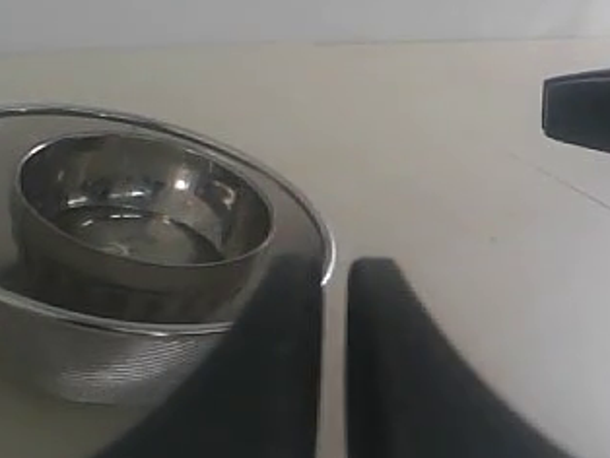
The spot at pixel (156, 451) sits 0.074 m from the camera.
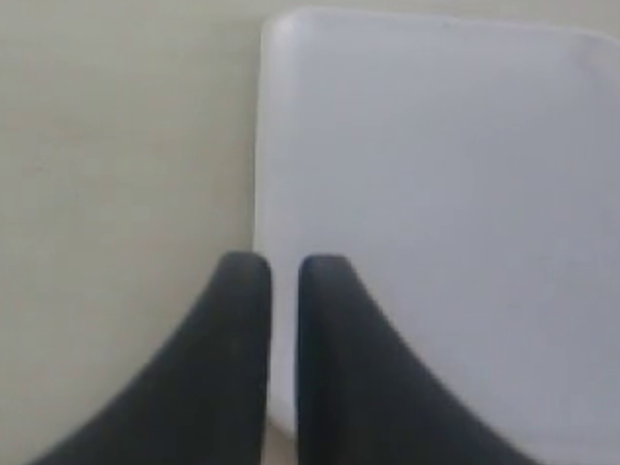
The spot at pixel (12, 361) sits 0.328 m from the camera.
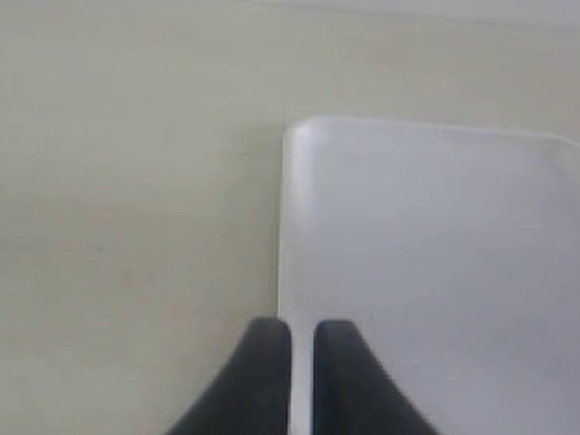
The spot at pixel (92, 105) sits 0.518 m from the camera.
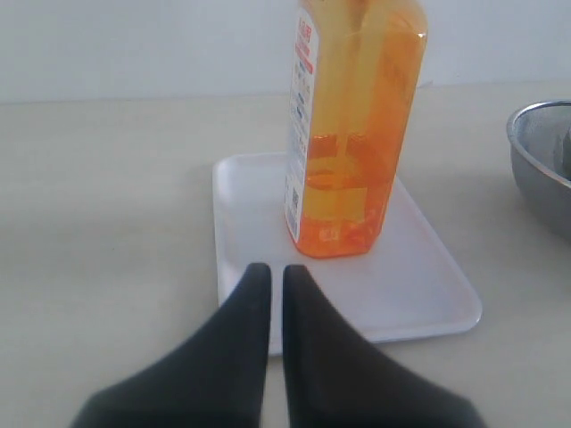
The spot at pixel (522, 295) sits 0.353 m from the camera.
